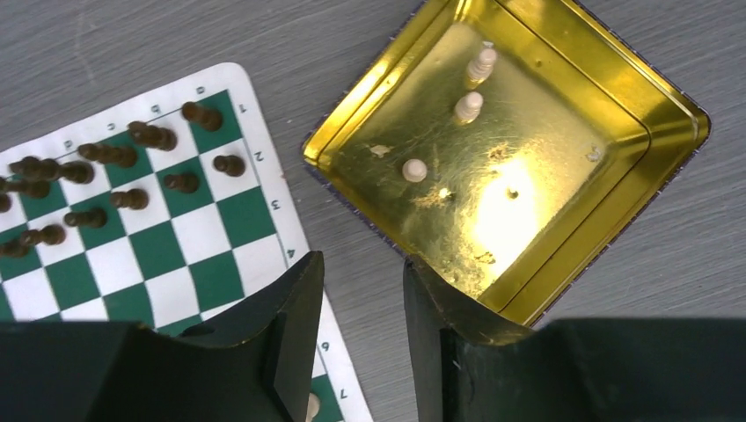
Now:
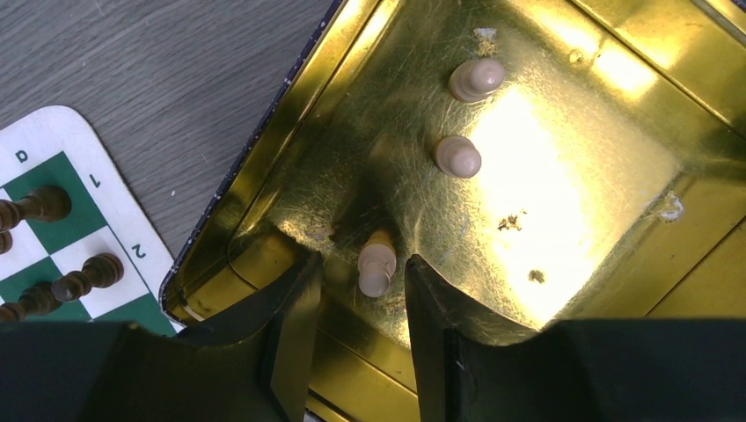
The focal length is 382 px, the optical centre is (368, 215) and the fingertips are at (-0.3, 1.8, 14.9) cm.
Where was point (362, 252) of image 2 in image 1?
[406, 162]
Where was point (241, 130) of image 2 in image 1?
[340, 86]
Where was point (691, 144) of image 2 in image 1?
[603, 120]
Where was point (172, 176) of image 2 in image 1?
[291, 110]
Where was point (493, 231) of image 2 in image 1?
[486, 159]
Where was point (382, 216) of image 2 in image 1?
[420, 143]
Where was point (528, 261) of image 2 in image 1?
[507, 181]
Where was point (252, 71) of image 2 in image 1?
[352, 54]
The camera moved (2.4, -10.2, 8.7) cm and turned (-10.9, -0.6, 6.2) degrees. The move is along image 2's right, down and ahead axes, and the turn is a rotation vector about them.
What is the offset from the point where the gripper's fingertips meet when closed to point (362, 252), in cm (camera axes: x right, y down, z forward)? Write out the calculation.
Match in image 1: (406, 162)
Lens distortion: small
Corrected for the turn = (406, 162) rotated by (10.9, 0.6, -6.2) degrees = (402, 81)
Shift in y = 81 − 252 = -171 px
Pixels from centre = 81 − 215 = -134 px
Depth = (focal length × move down − pixels from centre × move ahead) / shift = (382 × (-10.2) − (-134) × 8.7) / (-171) = (-3896.4 − (-1165.8)) / (-171) = -2730.6 / (-171) = 16.0 cm
Right of the camera = (x − centre x) × depth / focal length = (362 − 368) × 16.0 / 382 = -0.3 cm
Down from the camera = (y − centre y) × depth / focal length = (252 − 215) × 16.0 / 382 = 1.5 cm
Offset = (right, down, depth) − fingertips = (-0.3, 1.5, 16.0) − (-0.3, 1.8, 14.9) = (0.0, -0.3, 1.1) cm
Would the fingertips close on that exact spot? maybe
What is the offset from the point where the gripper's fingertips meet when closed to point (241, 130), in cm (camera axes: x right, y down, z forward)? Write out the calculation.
Match in image 1: (340, 86)
Lens distortion: small
Corrected for the turn = (340, 86) rotated by (10.9, 0.6, -6.2) degrees = (323, 3)
Shift in y = 3 − 130 = -127 px
Pixels from centre = 3 − 215 = -212 px
Depth = (focal length × move down − pixels from centre × move ahead) / shift = (382 × (-10.2) − (-212) × 8.7) / (-127) = (-3896.4 − (-1844.4)) / (-127) = -2052 / (-127) = 16.2 cm
Right of the camera = (x − centre x) × depth / focal length = (241 − 368) × 16.2 / 382 = -5.4 cm
Down from the camera = (y − centre y) × depth / focal length = (130 − 215) × 16.2 / 382 = -3.6 cm
Offset = (right, down, depth) − fingertips = (-5.4, -3.6, 16.2) − (-0.3, 1.8, 14.9) = (-5.1, -5.4, 1.3) cm
Would the fingertips close on that exact spot? no
